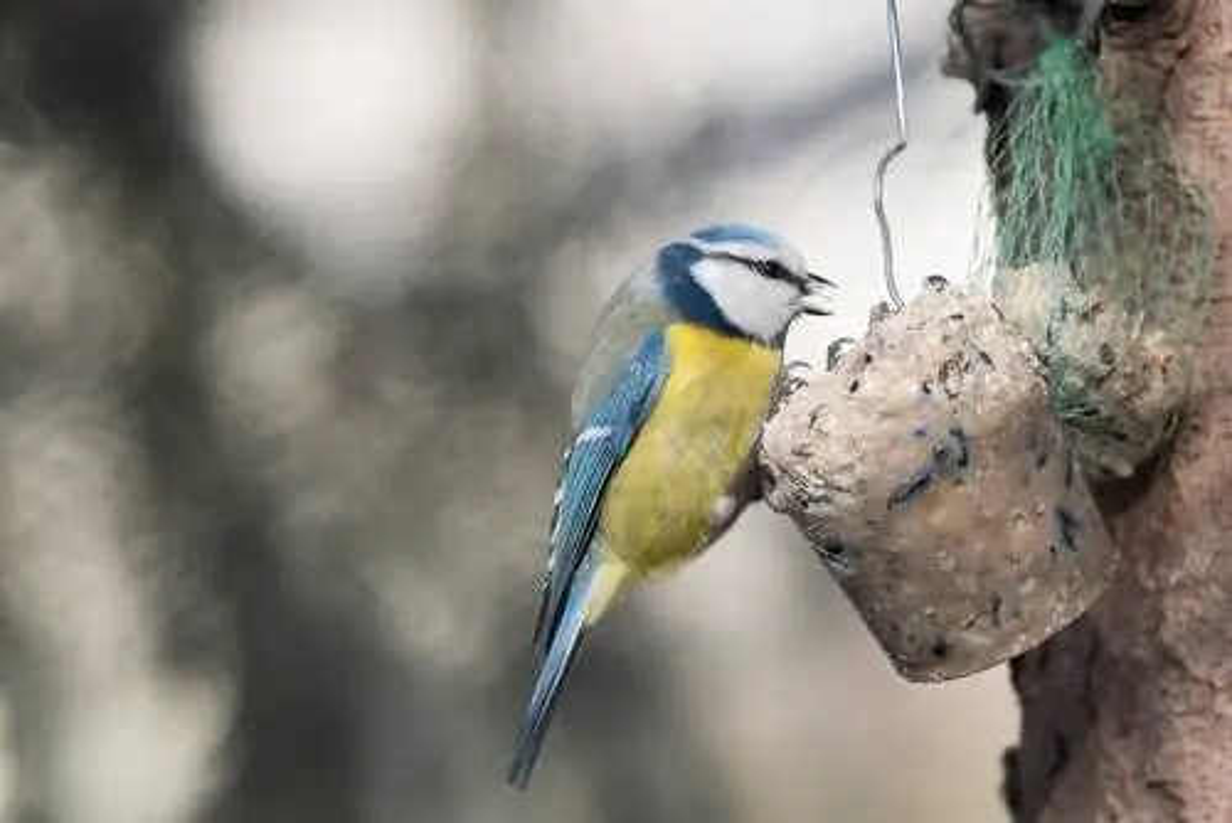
How far is the blue tit bird from me, looking through this camera? No need to be exact. approximately 52 centimetres
Could you check if the green mesh bag is closer to the camera than 100 centimetres? yes
In three-dimensional space, how far apart are the surface at [1092, 230] and the blue tit bird at [661, 432]? No need to be exact. approximately 9 centimetres
Give me the range from the camera to the bird feeder at [940, 486]. No need to be exact. approximately 43 centimetres
Check which of the surface at [575, 577] and the surface at [816, 494] is farther from the camera. the surface at [575, 577]
How far apart, point to point, are the bird feeder at [940, 486] and the green mesh bag at [1095, 257]? No need to be exact. approximately 9 centimetres
Find the depth of the surface at [1137, 708]. No need to be exact. approximately 51 centimetres
